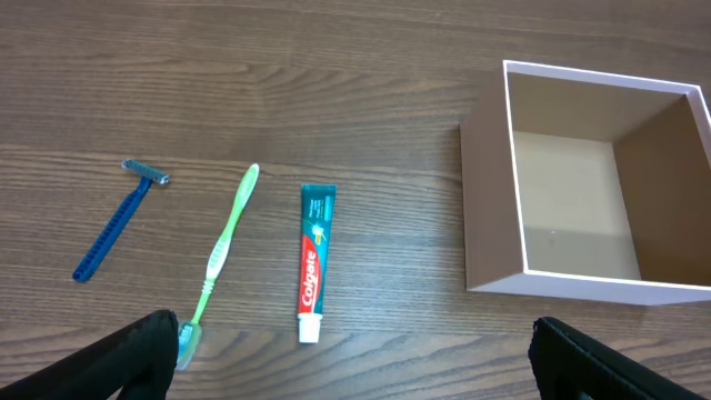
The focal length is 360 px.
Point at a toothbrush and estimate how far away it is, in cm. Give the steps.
Location: (189, 331)
Edges: (176, 369), (249, 168)
Span in pixels = √((249 − 176)² + (369 − 168)²) = 214 px
Physical span ≈ 18.4 cm
Depth = focal length × physical span / span in pixels = 360 × 18.4 / 214 = 31.0 cm
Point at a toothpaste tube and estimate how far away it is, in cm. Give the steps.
Location: (317, 193)
Edges: (313, 343), (319, 185)
Span in pixels = √((319 − 313)² + (343 − 185)²) = 158 px
Physical span ≈ 14.4 cm
Depth = focal length × physical span / span in pixels = 360 × 14.4 / 158 = 32.8 cm
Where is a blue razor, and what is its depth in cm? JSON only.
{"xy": [151, 176], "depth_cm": 33.5}
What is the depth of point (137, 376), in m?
0.079
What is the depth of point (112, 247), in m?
0.320
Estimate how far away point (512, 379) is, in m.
0.314
